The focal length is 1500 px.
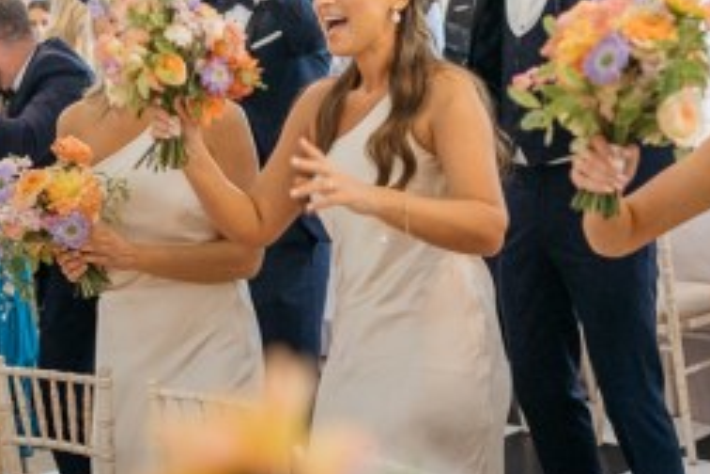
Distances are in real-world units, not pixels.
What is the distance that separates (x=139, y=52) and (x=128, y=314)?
2.15ft

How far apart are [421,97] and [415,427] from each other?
0.62 m

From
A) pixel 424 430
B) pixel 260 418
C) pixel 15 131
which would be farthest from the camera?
pixel 15 131

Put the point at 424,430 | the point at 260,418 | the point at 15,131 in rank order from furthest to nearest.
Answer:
the point at 15,131 > the point at 424,430 > the point at 260,418

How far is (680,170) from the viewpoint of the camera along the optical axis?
2487mm

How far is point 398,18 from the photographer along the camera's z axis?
9.52ft

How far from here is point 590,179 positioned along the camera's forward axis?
7.57 feet

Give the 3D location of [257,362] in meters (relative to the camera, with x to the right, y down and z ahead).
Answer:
(-0.22, 0.28, 3.41)

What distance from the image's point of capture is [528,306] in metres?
3.36

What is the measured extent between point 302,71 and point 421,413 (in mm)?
1861

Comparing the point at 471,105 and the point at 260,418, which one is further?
the point at 471,105

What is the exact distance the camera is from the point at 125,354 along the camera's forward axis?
3324mm

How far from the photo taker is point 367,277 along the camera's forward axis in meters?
2.86

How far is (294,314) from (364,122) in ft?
4.83

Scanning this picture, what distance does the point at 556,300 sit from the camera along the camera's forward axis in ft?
11.0

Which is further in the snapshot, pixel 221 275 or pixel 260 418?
pixel 221 275

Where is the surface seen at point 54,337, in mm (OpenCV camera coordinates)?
(-759, 252, 3840)

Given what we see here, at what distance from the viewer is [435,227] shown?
268 centimetres

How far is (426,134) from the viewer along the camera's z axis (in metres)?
2.81

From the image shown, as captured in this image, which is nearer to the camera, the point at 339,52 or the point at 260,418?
the point at 260,418

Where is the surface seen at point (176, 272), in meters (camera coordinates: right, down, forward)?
(-0.38, 0.07, 3.22)

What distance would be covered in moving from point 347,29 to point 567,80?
76cm

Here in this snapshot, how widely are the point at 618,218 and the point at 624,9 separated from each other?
378 mm
